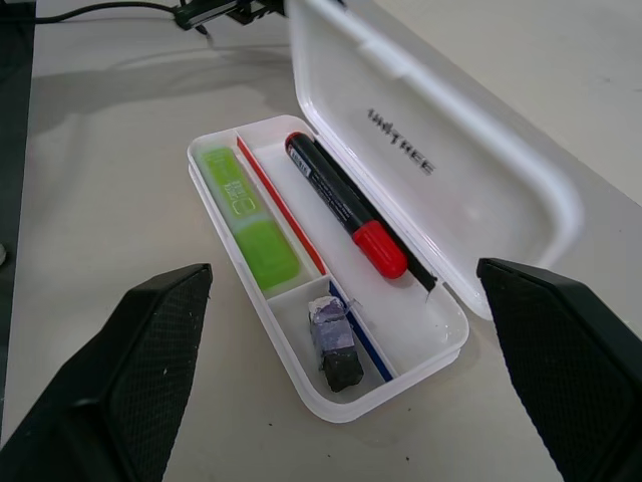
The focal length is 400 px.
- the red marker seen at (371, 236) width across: 1.6 cm
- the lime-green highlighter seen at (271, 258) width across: 2.6 cm
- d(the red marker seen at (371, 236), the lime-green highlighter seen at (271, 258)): 5.8 cm
